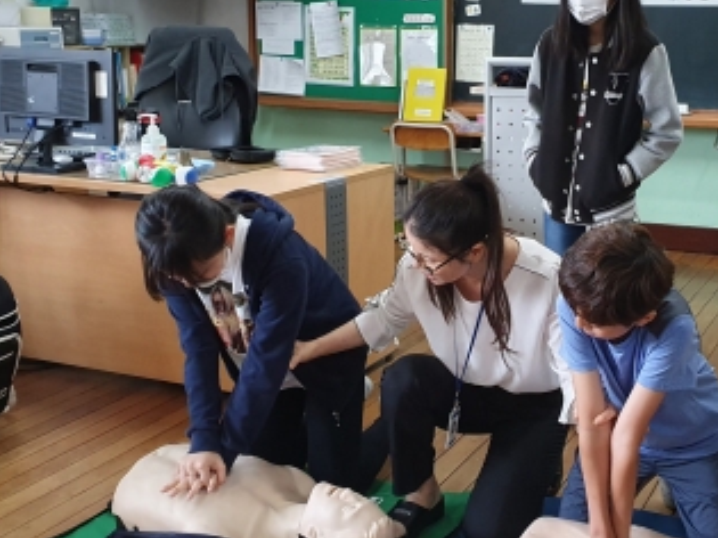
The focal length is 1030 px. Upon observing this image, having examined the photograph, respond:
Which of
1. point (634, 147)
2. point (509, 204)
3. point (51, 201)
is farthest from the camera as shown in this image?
point (509, 204)

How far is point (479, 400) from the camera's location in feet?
7.20

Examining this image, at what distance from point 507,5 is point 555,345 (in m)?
3.59

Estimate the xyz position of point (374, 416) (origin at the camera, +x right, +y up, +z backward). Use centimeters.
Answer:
(5, -44, -308)

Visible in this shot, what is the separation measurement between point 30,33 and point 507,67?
210cm

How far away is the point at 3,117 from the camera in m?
3.44

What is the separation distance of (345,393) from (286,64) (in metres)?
3.81

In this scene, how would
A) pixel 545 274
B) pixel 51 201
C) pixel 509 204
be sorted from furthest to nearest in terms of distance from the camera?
1. pixel 509 204
2. pixel 51 201
3. pixel 545 274

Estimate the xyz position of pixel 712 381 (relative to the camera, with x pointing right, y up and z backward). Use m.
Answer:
(0.68, -0.22, -1.92)

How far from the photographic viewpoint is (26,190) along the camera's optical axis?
331cm

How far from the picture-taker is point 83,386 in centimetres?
337

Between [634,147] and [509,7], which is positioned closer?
[634,147]

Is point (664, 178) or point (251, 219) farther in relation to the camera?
point (664, 178)

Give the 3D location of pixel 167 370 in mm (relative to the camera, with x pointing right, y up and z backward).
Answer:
(-568, -306, -3193)

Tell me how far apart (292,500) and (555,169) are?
1.12 meters

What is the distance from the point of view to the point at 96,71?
3.24 meters

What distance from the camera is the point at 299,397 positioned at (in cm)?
248

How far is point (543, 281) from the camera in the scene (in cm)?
202

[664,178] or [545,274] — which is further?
[664,178]

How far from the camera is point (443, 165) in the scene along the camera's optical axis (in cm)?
561

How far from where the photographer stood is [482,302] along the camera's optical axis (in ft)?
6.65

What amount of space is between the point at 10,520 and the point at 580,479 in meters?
1.32

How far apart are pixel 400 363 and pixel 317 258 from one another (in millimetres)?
321
